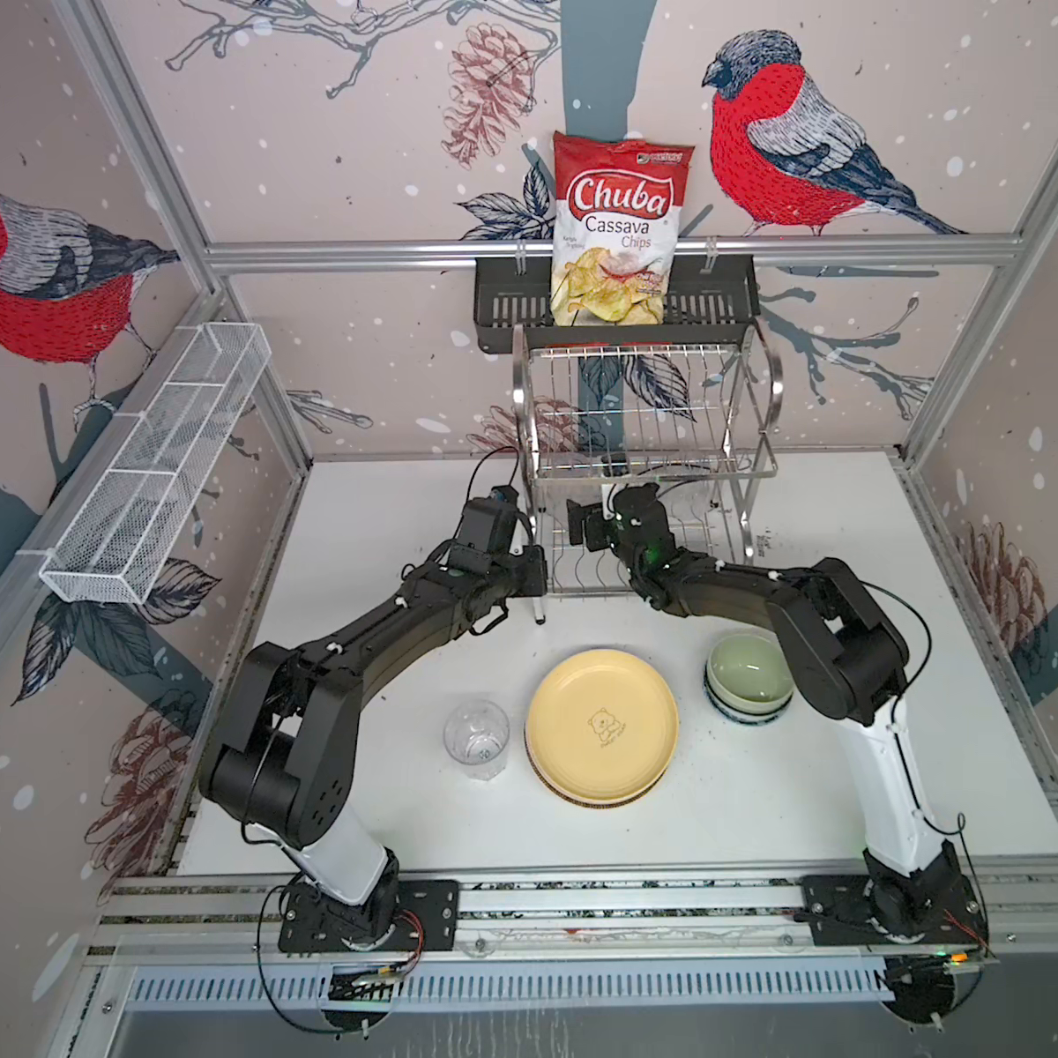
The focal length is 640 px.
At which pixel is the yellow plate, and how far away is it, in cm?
(601, 726), 86.2 cm
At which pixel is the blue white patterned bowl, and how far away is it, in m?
(749, 718), 0.832 m
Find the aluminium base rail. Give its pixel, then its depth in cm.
(729, 934), 73.6 cm
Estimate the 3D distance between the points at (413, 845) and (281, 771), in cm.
42.8
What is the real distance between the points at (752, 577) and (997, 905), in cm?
51.4
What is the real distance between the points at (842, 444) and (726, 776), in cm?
72.4
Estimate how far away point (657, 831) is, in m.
0.810
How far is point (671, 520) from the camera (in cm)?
106.9
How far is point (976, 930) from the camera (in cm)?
73.5
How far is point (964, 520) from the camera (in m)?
1.122
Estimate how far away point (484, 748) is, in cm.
87.2
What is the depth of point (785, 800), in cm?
83.8
